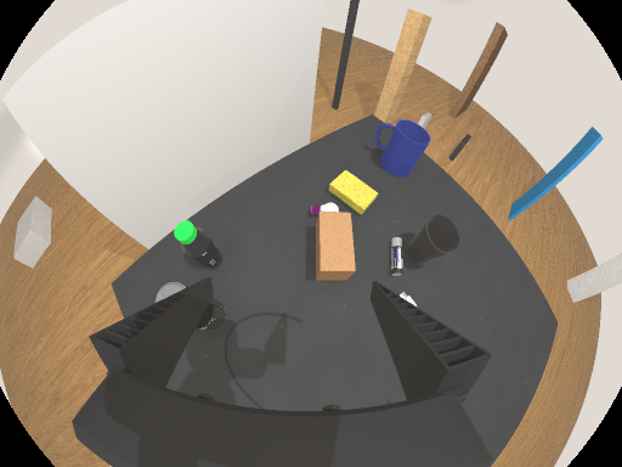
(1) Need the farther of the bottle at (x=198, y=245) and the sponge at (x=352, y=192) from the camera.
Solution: The sponge
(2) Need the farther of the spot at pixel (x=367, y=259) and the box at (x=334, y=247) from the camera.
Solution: The spot at pixel (x=367, y=259)
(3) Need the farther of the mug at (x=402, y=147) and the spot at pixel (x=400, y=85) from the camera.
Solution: The spot at pixel (x=400, y=85)
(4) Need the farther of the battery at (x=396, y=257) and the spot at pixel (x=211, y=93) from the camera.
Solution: The spot at pixel (x=211, y=93)
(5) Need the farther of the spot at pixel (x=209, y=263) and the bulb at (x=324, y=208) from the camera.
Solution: The bulb at (x=324, y=208)
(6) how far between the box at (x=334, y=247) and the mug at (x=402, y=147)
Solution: About 0.268 m
